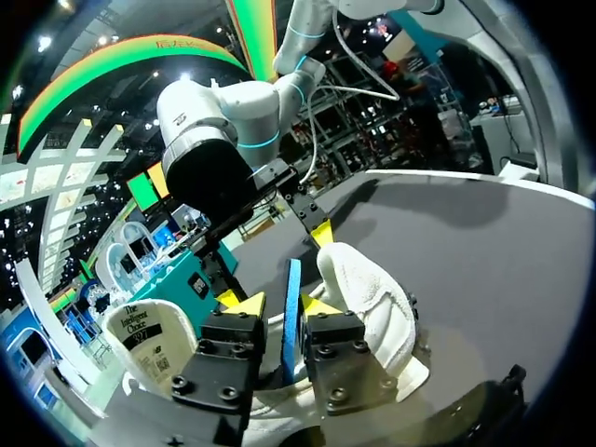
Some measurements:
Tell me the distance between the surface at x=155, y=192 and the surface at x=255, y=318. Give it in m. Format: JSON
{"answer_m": 7.961}

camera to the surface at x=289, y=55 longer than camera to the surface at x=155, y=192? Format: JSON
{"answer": false}

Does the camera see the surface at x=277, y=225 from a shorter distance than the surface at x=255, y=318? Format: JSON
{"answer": false}

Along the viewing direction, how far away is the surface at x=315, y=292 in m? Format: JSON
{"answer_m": 0.135}

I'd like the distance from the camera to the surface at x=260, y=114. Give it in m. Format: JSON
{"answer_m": 0.282}

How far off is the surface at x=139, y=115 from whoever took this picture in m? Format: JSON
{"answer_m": 3.872}

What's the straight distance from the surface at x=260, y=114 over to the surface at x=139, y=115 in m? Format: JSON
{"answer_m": 6.463}

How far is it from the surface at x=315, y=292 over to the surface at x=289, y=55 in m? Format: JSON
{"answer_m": 0.564}

